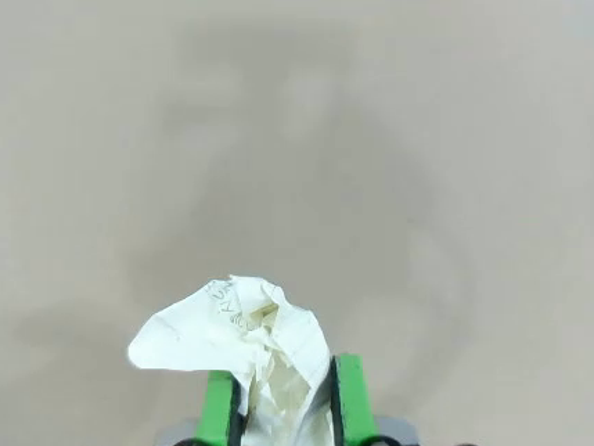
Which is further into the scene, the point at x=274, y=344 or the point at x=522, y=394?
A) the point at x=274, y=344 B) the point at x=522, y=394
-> B
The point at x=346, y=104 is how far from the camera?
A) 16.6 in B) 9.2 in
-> B
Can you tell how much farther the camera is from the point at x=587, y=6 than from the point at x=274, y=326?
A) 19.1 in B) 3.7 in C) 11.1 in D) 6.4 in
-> B
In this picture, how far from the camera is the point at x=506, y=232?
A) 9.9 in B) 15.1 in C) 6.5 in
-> A
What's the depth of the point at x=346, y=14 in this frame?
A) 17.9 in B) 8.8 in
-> B
